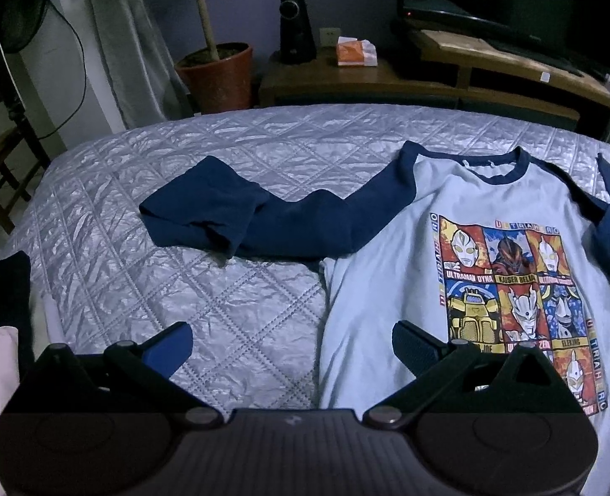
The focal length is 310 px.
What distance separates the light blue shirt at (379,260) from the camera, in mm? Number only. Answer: 241
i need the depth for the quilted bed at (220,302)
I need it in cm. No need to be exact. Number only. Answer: 23
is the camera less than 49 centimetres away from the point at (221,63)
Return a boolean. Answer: false
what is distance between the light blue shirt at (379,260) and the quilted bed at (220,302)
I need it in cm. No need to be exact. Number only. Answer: 13
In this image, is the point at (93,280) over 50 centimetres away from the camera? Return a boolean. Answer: false
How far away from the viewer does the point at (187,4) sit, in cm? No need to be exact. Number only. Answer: 82
